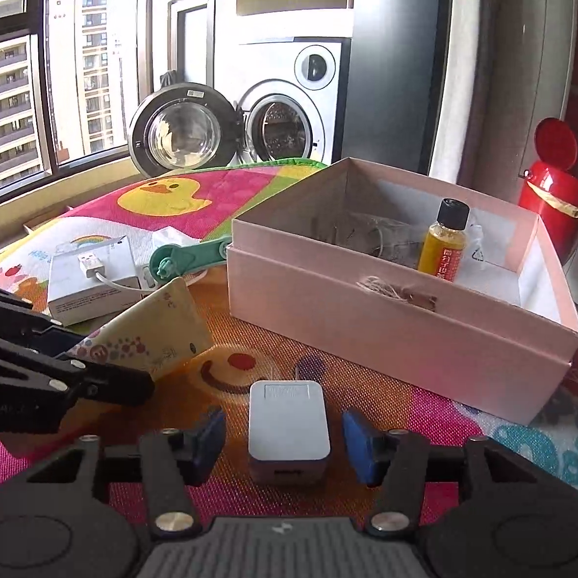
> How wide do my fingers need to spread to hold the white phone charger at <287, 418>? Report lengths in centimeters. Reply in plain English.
My estimate is 3.0cm.
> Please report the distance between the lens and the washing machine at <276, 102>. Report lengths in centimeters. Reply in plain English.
Maybe 129.3cm.
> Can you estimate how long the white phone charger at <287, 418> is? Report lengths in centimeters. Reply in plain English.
I'd guess 4.3cm.
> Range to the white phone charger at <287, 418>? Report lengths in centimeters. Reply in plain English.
Estimated at 14.0cm.
